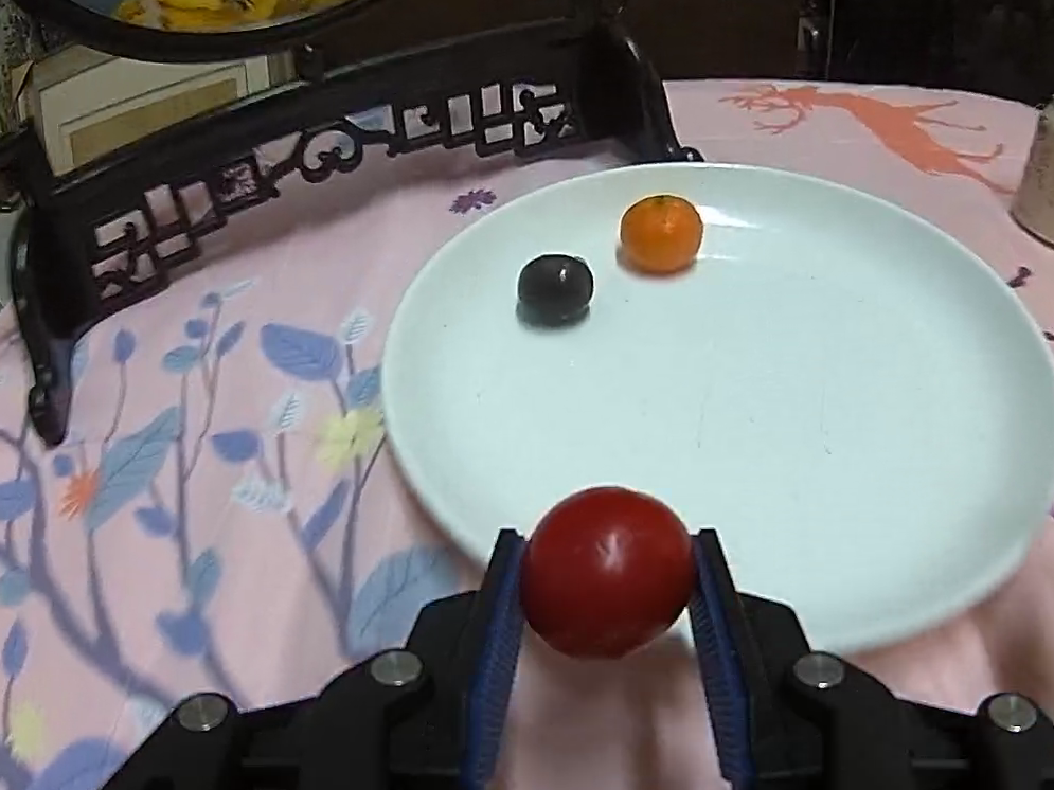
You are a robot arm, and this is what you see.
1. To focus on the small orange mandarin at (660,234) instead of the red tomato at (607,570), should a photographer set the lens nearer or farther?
farther
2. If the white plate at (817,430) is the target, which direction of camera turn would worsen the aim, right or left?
left
